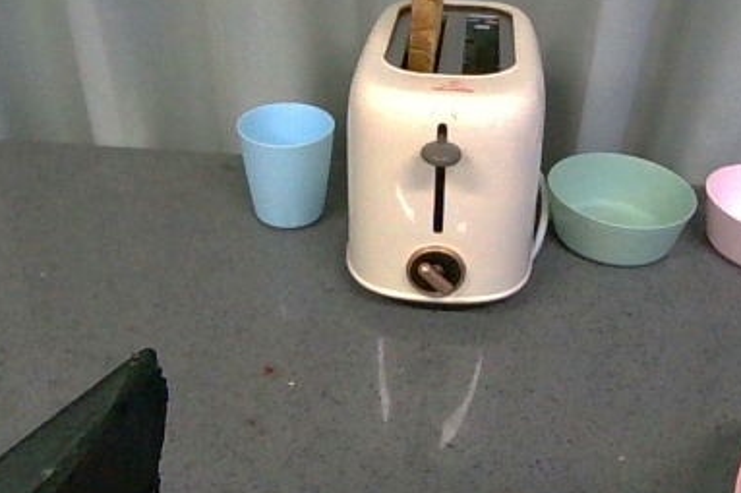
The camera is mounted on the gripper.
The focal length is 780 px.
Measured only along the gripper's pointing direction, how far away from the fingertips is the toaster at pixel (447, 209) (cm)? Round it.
36
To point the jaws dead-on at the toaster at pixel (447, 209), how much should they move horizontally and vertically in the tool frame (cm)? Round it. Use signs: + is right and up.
[2, -18]
